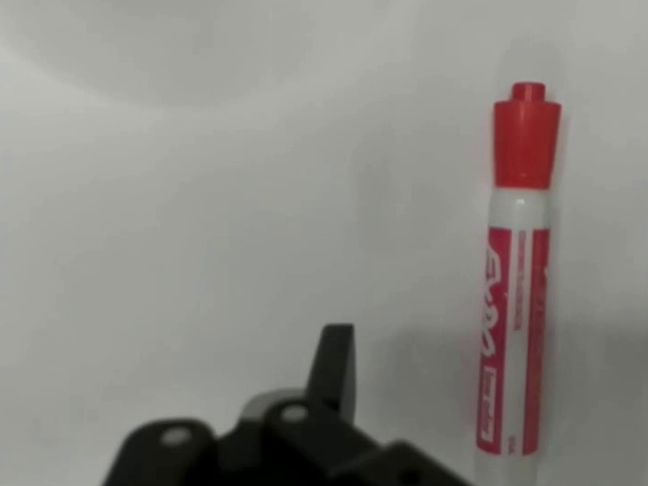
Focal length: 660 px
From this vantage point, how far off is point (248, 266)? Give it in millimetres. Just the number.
195
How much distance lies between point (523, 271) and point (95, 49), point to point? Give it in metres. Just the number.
0.131
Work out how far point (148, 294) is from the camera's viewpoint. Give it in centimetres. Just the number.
19.8
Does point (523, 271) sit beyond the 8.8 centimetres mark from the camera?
yes
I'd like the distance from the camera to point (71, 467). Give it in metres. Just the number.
0.204
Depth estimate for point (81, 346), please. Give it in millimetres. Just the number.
200
